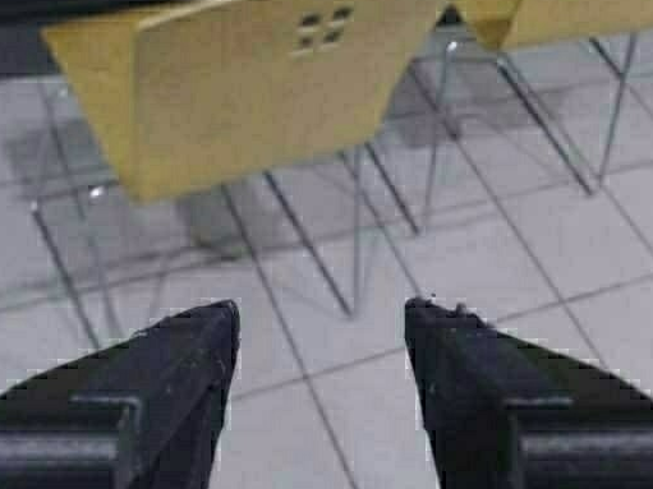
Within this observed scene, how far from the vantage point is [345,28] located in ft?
3.140

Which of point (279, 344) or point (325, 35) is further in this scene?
point (279, 344)

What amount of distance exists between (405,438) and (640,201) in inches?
33.43

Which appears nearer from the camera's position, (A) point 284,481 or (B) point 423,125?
(A) point 284,481

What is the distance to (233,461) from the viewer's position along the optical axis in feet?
4.453

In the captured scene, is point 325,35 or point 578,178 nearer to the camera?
point 325,35

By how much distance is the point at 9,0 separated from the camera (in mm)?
1881

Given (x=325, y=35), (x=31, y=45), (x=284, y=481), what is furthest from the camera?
(x=31, y=45)

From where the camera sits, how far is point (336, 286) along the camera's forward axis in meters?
1.602

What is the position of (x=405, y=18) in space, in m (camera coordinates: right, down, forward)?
(0.093, -0.264, 0.999)

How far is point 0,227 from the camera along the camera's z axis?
155.9 centimetres

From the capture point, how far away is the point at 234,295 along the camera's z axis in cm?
155.2

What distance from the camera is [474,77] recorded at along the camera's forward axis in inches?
80.95

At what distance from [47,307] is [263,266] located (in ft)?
1.299

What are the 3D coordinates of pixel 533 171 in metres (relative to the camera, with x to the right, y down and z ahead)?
(0.463, -0.163, 1.891)

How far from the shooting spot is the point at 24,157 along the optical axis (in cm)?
166.7

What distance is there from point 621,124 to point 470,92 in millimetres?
376

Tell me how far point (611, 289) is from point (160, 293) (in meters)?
0.905

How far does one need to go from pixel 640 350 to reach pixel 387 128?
0.721 m

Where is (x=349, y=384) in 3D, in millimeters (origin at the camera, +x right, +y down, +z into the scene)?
(41, 248, 1477)

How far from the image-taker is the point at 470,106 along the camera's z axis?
1987mm

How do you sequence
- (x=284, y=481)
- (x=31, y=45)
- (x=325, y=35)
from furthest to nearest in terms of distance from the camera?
(x=31, y=45) > (x=284, y=481) > (x=325, y=35)

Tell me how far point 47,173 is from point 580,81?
1.287 m
